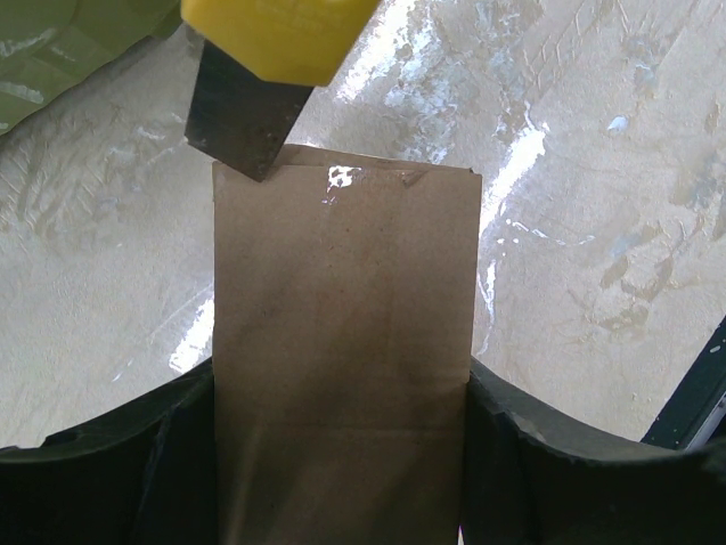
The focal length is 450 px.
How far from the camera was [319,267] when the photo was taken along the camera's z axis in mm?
101

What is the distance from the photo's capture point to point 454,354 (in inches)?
4.12

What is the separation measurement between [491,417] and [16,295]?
221 mm

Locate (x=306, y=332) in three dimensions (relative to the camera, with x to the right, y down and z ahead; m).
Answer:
(-0.013, 0.014, 0.103)

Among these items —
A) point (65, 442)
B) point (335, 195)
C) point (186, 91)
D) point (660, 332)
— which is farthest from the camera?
point (660, 332)

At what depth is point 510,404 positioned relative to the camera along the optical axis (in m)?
0.090

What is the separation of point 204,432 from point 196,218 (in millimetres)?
131

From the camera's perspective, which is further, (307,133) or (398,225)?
(307,133)

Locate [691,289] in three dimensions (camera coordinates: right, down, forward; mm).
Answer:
(172, 9, 227)

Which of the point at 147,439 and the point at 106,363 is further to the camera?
the point at 106,363

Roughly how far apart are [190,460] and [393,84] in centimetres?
17.7

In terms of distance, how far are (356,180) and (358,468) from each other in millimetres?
68

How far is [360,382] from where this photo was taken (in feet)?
0.342

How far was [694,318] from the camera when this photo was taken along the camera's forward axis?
0.751 ft

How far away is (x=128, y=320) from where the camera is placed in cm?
21.0

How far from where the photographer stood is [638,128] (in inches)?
8.49

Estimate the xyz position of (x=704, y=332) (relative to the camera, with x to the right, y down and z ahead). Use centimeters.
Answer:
(18.2, 3.2, 23.0)

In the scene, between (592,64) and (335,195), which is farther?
(592,64)

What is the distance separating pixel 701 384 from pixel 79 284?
0.323 metres

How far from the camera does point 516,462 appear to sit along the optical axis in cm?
7.3

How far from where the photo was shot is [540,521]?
63 mm

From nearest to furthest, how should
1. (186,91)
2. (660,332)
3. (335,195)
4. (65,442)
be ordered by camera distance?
(65,442) < (335,195) < (186,91) < (660,332)
